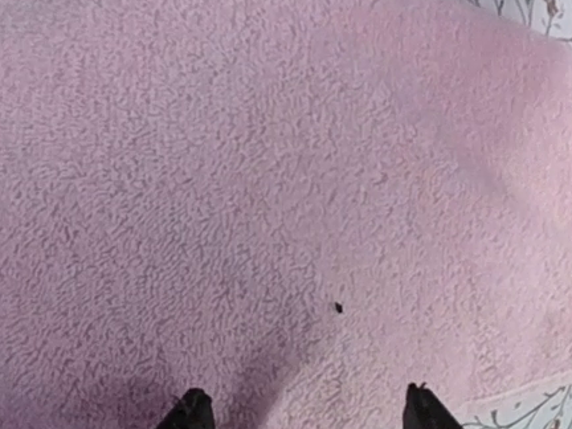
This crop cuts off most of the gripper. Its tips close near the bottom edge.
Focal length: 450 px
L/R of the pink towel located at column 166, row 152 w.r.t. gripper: Left
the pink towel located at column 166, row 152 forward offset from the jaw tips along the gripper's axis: 3.8 centimetres
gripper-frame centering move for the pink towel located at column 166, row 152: Left 3.5 centimetres / up 4.7 centimetres
